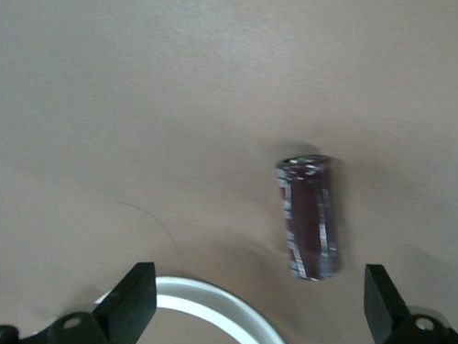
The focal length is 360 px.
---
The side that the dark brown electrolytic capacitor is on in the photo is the right.
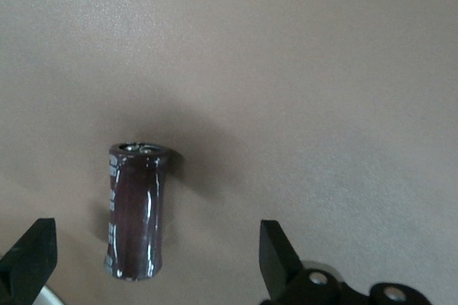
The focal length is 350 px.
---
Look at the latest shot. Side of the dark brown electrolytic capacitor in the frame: left.
